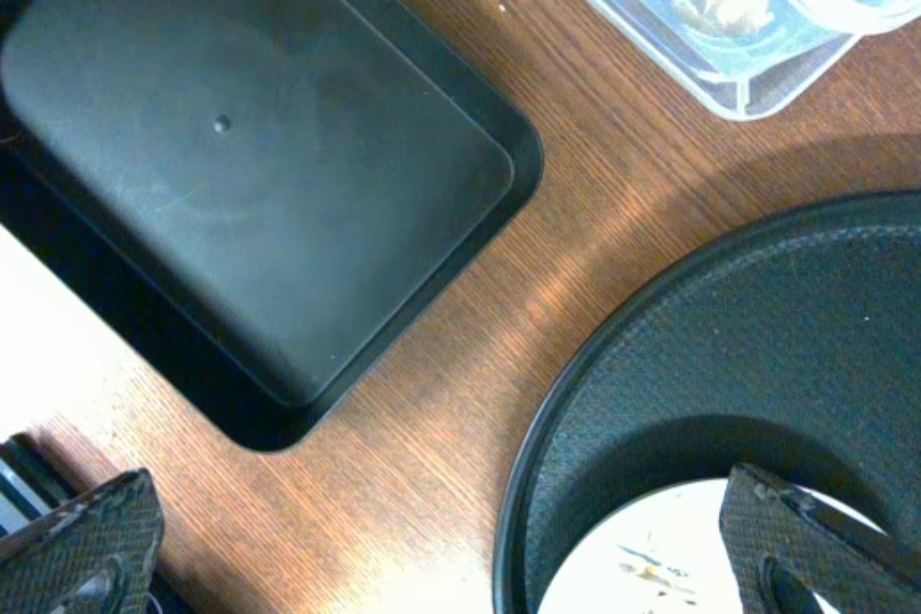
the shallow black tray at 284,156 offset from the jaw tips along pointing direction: 8 in
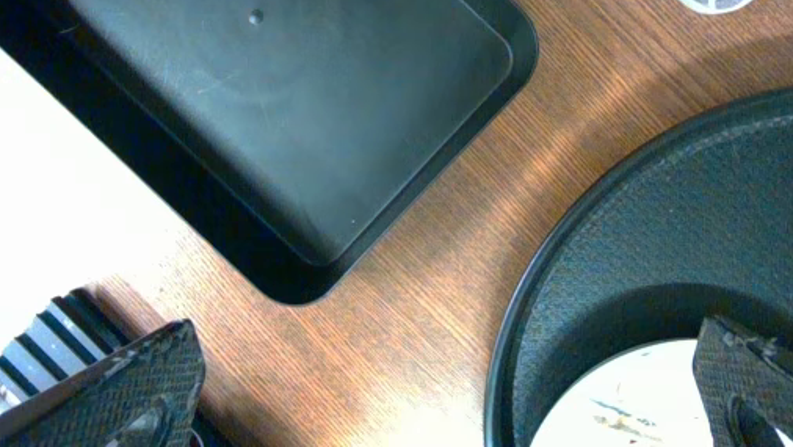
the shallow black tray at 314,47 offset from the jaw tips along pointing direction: 8 in
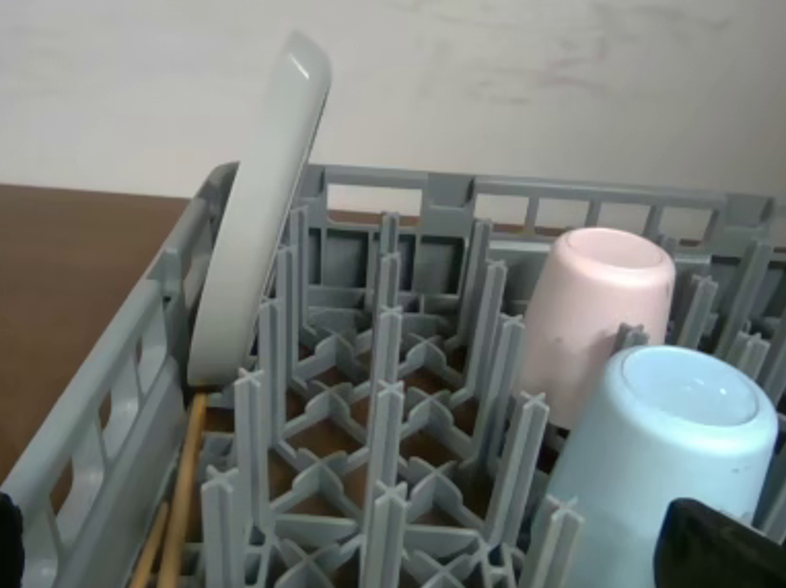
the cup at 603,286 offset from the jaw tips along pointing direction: 8 in
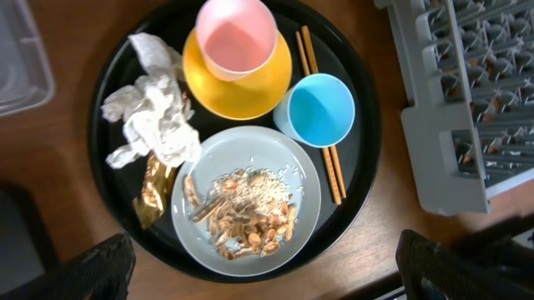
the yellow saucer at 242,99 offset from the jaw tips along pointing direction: 10 in
